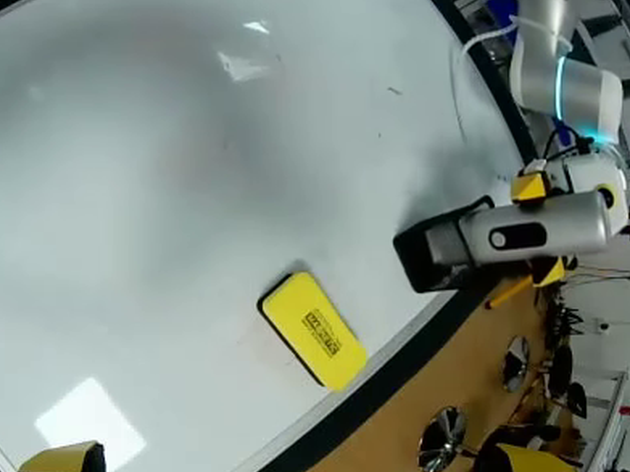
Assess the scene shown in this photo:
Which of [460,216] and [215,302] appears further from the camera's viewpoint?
[460,216]

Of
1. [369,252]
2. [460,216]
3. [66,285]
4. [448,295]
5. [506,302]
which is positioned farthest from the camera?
[506,302]

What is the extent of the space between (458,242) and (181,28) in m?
0.361

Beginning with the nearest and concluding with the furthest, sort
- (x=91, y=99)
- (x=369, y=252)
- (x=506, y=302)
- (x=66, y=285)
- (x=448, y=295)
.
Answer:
(x=66, y=285), (x=91, y=99), (x=369, y=252), (x=448, y=295), (x=506, y=302)

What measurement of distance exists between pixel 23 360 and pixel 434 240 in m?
0.398

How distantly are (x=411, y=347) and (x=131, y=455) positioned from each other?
1.039 feet

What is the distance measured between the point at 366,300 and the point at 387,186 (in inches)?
5.24

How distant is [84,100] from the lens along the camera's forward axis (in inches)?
9.50

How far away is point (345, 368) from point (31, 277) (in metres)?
0.286

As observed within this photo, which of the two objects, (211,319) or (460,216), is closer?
(211,319)

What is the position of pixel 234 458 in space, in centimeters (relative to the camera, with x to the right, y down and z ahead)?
(-7.2, 19.7, 25.1)

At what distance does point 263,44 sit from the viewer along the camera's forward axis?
33.8 centimetres

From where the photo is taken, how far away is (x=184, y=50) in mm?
294

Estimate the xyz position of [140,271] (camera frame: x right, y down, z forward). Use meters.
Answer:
(-0.139, 0.024, 0.246)

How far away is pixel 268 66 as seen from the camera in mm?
335

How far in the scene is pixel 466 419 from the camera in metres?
1.508

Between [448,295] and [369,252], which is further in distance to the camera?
[448,295]

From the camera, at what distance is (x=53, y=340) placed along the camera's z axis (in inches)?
7.89

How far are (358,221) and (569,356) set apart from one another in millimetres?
1947

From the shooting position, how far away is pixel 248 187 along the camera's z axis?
0.303 m

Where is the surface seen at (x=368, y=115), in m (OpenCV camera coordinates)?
(0.064, -0.147, 0.388)

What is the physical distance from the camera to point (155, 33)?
0.282m

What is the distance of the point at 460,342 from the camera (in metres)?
1.554
